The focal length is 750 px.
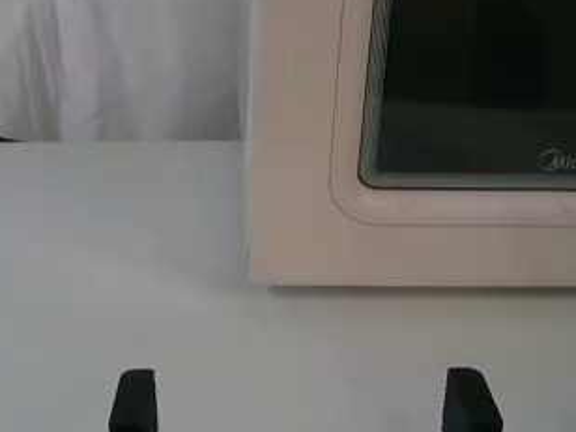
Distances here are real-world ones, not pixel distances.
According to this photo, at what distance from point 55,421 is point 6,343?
6.6 cm

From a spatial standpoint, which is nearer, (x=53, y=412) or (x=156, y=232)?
(x=53, y=412)

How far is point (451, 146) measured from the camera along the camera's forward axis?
1.254 feet

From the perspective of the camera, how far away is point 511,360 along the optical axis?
14.82 inches

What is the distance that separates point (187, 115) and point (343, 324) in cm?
35.1

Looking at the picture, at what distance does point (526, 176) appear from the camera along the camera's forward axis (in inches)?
15.56

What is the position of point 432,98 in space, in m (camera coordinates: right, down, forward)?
(0.072, -0.059, 0.368)

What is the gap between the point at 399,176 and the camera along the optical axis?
387 mm

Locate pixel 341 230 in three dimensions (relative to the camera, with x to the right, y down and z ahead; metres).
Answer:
(0.028, 0.007, 0.394)

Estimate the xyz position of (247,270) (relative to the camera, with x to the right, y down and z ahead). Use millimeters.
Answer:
(-24, 31, 444)

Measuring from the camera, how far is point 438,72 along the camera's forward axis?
1.186 feet

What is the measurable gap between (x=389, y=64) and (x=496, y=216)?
0.10 meters

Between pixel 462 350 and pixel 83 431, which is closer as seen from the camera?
pixel 83 431

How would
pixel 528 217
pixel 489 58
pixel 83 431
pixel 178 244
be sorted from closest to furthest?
pixel 83 431
pixel 489 58
pixel 528 217
pixel 178 244

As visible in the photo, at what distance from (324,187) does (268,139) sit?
0.130ft

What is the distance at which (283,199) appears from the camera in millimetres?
382

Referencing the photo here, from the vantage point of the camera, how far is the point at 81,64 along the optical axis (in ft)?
2.15

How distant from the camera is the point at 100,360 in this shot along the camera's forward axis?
0.36 meters

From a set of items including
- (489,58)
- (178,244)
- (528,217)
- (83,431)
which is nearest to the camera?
(83,431)

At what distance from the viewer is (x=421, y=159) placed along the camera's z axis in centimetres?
38.4

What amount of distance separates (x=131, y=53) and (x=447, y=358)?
0.42m

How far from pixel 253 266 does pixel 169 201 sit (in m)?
0.15

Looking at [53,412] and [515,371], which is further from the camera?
[515,371]
